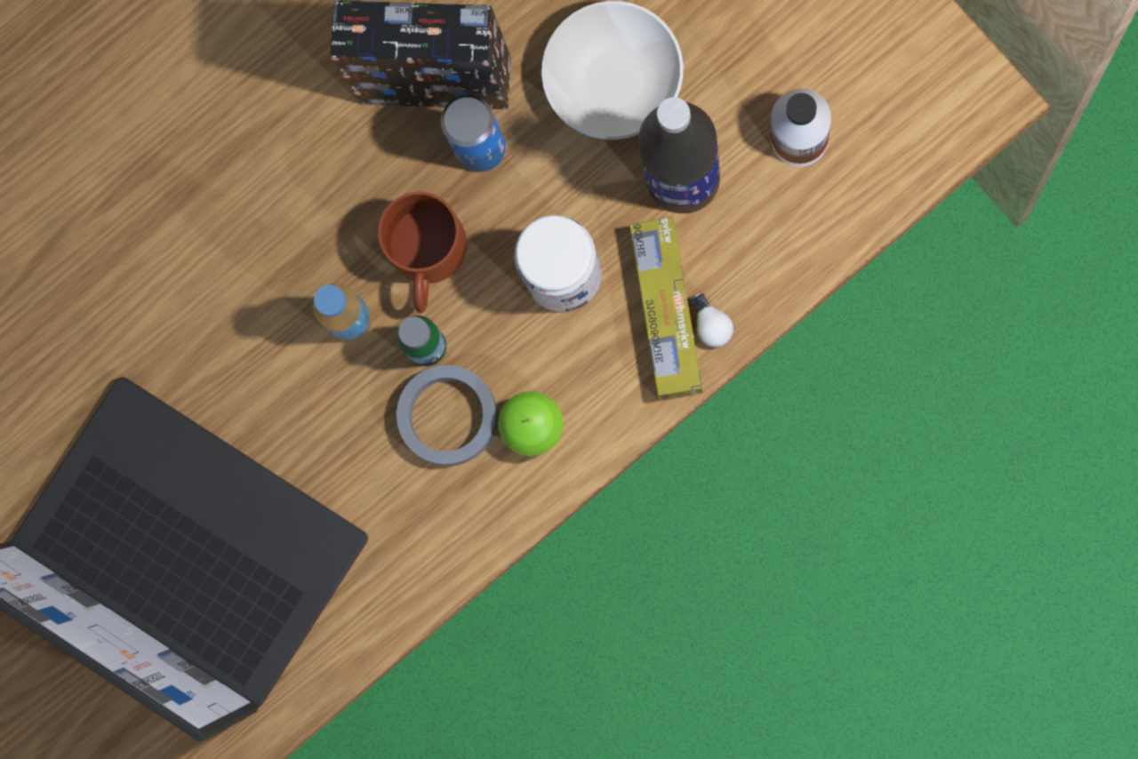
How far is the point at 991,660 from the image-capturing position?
351.2 centimetres

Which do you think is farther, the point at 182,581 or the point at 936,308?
the point at 936,308

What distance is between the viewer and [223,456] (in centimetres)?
278.3

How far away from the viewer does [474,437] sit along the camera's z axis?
9.116ft

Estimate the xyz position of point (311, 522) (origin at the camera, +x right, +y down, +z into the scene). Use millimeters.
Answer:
(-263, 146, 2768)

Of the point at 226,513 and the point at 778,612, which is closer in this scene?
the point at 226,513

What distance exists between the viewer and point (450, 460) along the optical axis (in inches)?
108.39

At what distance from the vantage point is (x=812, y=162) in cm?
278.0

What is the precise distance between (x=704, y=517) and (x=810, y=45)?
3.040ft

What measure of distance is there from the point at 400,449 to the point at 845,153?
551 millimetres

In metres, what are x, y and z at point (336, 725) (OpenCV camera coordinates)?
(-0.306, 0.456, 3.563)

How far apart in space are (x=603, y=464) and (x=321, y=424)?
0.966 ft

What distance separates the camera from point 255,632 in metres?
2.757

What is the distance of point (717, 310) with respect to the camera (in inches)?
108.31

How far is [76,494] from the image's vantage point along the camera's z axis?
2788 millimetres

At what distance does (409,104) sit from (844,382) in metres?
0.966

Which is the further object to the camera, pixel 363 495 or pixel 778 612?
pixel 778 612

